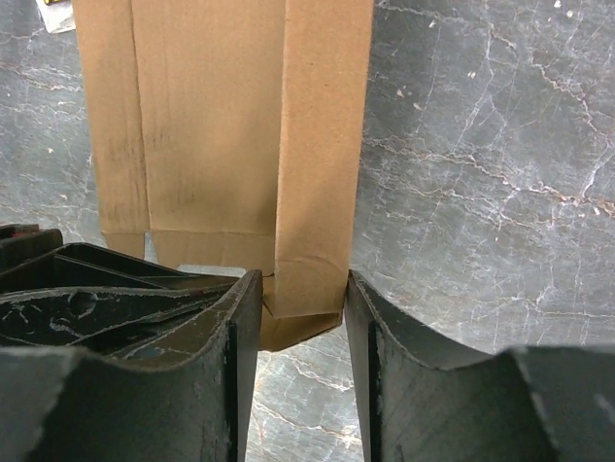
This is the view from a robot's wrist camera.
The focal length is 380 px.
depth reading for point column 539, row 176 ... 193 mm
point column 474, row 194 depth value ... 198 mm
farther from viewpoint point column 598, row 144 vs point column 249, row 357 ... point column 598, row 144
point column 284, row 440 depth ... 255 mm
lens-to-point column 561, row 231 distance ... 200 mm
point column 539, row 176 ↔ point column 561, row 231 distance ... 33 mm
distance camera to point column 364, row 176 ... 200 mm
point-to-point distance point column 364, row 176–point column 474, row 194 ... 58 mm
